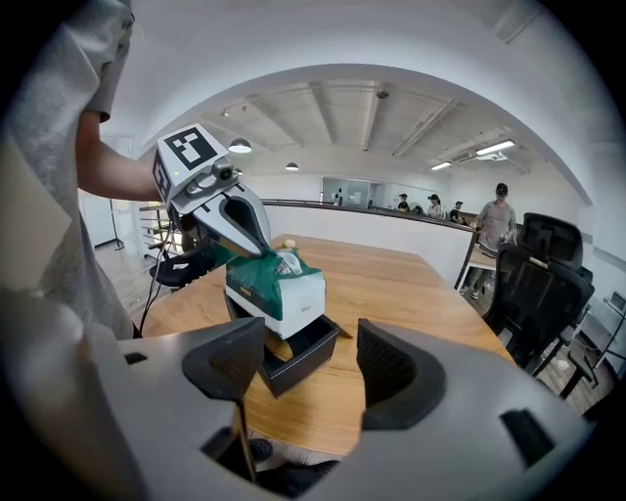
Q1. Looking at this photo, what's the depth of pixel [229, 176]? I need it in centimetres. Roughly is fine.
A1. 17 cm

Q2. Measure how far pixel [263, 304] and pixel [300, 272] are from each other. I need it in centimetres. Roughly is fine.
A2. 6 cm

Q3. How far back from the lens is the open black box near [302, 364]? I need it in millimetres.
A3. 177 mm

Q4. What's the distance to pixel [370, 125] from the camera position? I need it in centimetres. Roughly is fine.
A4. 352 cm

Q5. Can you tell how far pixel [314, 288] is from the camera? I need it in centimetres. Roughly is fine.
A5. 19 cm

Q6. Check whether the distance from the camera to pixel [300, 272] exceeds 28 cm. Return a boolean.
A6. false

